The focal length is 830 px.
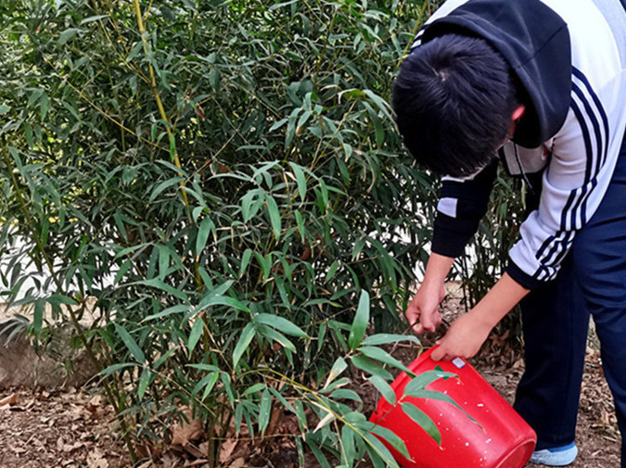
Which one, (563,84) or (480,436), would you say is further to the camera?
(480,436)

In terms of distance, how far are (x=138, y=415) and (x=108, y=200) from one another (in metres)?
0.63

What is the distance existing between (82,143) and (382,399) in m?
0.89

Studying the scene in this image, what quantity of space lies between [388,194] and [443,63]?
631 millimetres

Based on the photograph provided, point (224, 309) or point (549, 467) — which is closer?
point (224, 309)

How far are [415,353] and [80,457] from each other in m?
1.07

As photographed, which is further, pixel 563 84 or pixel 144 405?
pixel 144 405

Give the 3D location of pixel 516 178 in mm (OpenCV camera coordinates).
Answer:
(538, -148, 2176)

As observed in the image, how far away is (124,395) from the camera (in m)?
2.15

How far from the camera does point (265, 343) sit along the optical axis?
1791 millimetres

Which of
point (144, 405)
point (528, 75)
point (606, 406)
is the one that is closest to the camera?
point (528, 75)

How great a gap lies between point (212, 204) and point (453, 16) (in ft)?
2.25

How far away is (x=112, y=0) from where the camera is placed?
1.80 m

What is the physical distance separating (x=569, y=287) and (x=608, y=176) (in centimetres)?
49

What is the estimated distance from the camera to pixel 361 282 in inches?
77.6

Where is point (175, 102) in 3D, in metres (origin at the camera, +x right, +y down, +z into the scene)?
(-0.29, -0.28, 1.81)

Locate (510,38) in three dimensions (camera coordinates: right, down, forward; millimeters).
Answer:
(323, -320, 1345)

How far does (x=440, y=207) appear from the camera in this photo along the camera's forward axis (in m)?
1.83

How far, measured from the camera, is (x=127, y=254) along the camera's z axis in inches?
71.2

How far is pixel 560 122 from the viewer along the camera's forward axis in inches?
55.2

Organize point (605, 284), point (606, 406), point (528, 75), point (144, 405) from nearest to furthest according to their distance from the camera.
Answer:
point (528, 75)
point (605, 284)
point (144, 405)
point (606, 406)

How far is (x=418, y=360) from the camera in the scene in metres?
1.79

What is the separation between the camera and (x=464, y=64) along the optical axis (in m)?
1.30
